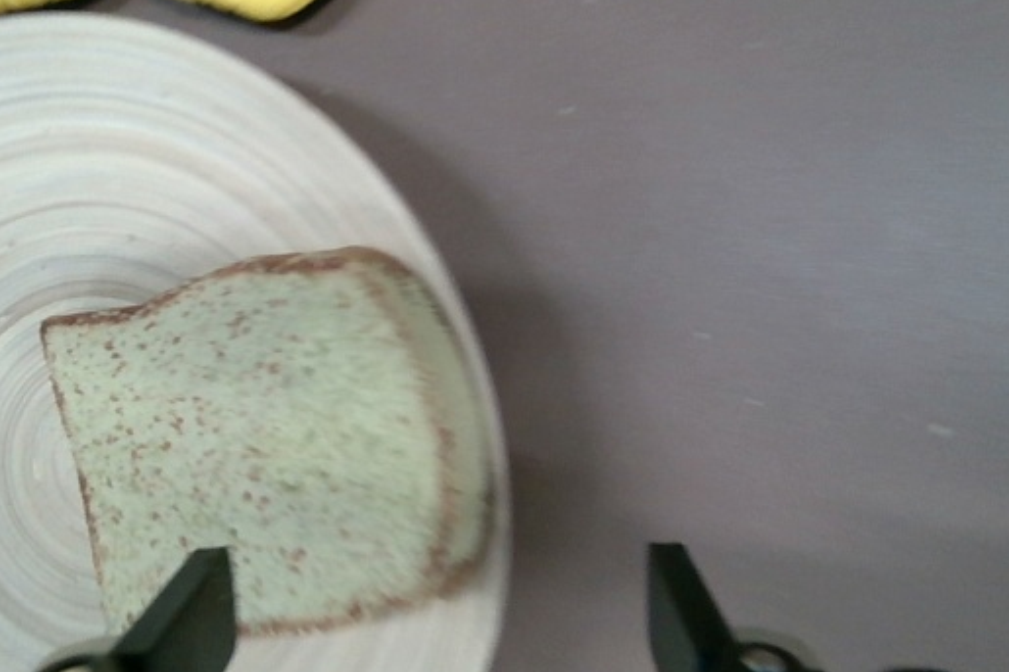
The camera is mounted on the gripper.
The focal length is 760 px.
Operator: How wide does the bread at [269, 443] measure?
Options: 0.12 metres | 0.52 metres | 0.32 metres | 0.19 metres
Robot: 0.12 metres
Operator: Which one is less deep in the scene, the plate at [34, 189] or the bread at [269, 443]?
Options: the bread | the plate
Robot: the bread
